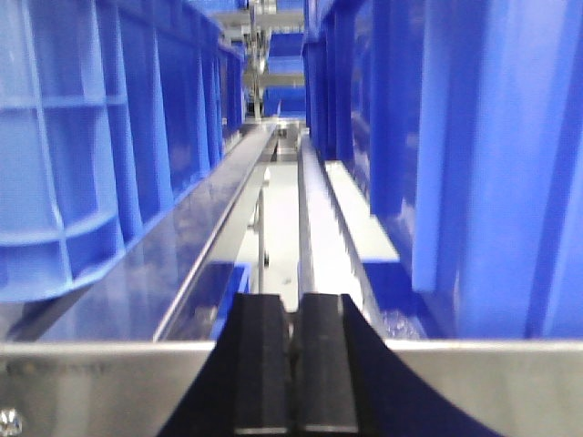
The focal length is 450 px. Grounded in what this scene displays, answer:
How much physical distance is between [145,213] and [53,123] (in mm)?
111

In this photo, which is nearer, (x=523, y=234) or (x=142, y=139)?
(x=523, y=234)

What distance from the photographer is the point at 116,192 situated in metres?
0.247

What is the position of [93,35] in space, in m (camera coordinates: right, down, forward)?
(-0.094, -0.079, 0.220)

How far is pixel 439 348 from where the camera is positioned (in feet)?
0.572

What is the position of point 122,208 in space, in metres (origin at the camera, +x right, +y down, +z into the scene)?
(-0.095, 0.004, 0.259)

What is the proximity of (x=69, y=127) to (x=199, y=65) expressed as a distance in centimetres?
27.5

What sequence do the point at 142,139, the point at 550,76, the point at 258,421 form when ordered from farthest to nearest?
1. the point at 142,139
2. the point at 550,76
3. the point at 258,421

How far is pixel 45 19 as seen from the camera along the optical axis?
0.615ft

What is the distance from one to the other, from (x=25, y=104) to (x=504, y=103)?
179mm

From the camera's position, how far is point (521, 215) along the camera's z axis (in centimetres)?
16.8

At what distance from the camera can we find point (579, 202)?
0.157 meters

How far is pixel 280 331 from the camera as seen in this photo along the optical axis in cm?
9.4

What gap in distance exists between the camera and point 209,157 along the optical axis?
0.517m

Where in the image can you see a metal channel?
(311, 209)

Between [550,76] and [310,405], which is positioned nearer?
[310,405]

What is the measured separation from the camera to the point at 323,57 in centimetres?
58.5

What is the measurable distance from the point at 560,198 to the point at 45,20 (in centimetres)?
21.1
